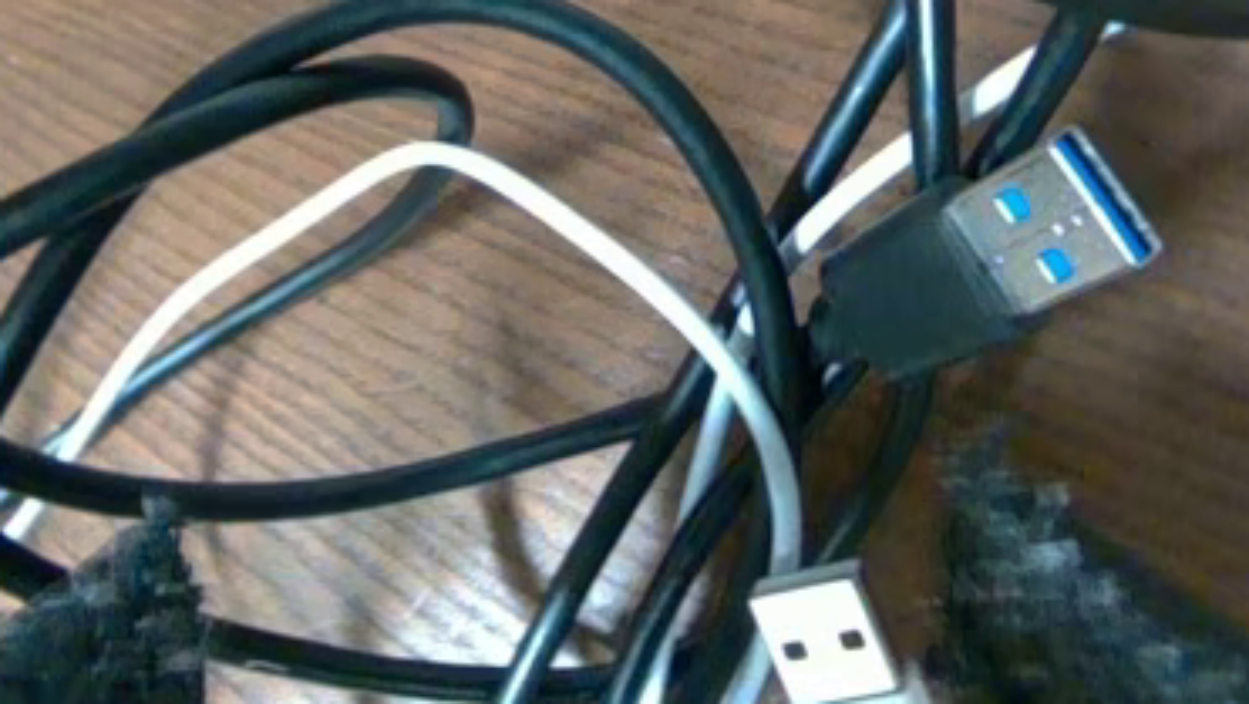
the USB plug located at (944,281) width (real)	1.4 cm.
